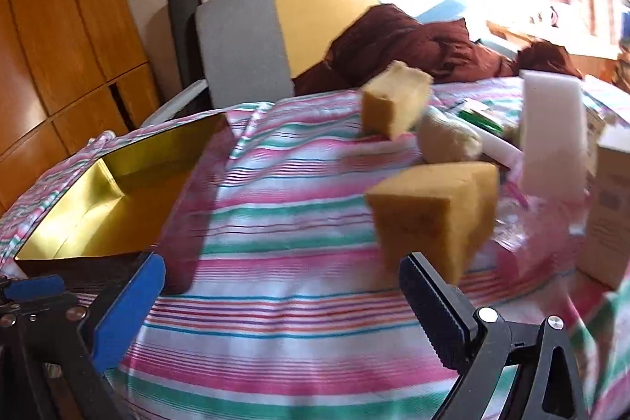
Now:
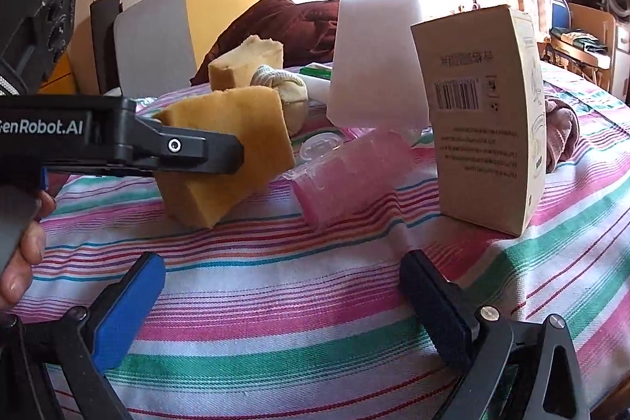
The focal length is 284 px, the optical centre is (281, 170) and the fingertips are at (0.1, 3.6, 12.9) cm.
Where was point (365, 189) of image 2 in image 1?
[544, 254]
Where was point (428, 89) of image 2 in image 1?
[593, 188]
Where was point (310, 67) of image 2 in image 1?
[465, 110]
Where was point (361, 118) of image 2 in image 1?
[537, 192]
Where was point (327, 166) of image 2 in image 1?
[531, 240]
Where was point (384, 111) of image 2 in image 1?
[552, 188]
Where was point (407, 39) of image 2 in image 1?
[573, 135]
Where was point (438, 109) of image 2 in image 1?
[597, 204]
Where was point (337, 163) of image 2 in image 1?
[535, 237]
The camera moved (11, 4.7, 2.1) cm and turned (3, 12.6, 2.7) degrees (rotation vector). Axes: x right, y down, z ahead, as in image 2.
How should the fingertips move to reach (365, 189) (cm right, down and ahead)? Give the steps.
In image 1: (544, 254)
Lens distortion: too large to triangulate
Depth by eye ≈ 13.6 cm
Right of the camera ≈ 4.2 cm
Down from the camera ≈ 1.0 cm
Offset = (right, down, depth) - fingertips = (4.2, 1.0, 13.6) - (0.1, 3.6, 12.9) = (4.1, -2.6, 0.7) cm
Would the fingertips close on that exact spot? no
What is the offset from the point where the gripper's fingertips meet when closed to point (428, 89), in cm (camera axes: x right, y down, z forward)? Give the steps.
In image 1: (593, 188)
Lens distortion: too large to triangulate
Depth by eye ≈ 11.3 cm
Right of the camera ≈ 6.7 cm
Down from the camera ≈ -3.7 cm
Offset = (right, down, depth) - fingertips = (6.7, -3.7, 11.3) - (0.1, 3.6, 12.9) = (6.6, -7.3, -1.6) cm
Would the fingertips close on that exact spot? no
